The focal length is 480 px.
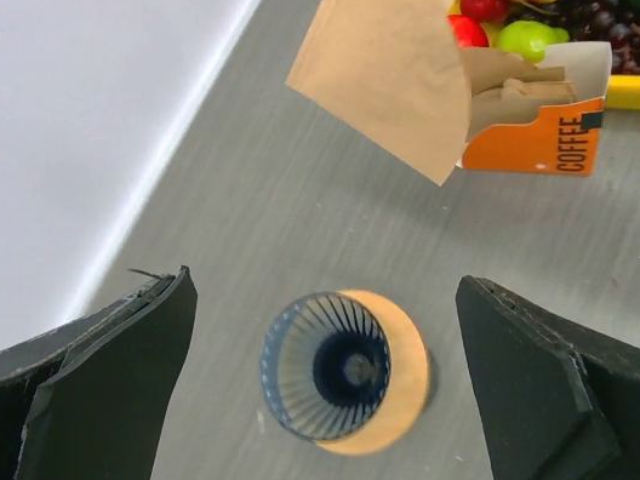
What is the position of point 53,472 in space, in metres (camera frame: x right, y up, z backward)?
(-0.043, -0.037, -0.078)

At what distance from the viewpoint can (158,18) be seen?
0.65 m

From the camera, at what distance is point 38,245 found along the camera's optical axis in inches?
24.83

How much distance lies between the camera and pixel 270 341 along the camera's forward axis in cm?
34.0

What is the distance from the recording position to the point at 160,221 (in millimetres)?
679

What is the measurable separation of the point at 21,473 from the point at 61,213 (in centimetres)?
64.8

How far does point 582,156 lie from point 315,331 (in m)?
0.30

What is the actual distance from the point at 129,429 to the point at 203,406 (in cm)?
49.0

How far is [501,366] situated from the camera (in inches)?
4.48

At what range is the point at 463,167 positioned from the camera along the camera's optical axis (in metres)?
0.52

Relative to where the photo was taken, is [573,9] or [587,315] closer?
[587,315]

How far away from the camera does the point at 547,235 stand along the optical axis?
463mm

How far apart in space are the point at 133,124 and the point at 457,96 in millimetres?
559

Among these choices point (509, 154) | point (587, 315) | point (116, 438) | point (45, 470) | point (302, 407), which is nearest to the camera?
point (45, 470)

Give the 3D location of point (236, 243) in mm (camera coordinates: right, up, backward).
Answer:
(-106, -4, -614)

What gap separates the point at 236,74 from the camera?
708 mm

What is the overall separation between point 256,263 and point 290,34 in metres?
0.34

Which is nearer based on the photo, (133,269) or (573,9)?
(573,9)

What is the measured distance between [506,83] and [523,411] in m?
0.37

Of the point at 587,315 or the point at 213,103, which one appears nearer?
the point at 587,315

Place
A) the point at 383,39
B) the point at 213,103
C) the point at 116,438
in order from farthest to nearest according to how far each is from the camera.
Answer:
1. the point at 213,103
2. the point at 383,39
3. the point at 116,438

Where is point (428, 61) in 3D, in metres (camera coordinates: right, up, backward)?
(0.053, 0.088, -0.229)

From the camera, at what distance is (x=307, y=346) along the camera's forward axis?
1.183 feet
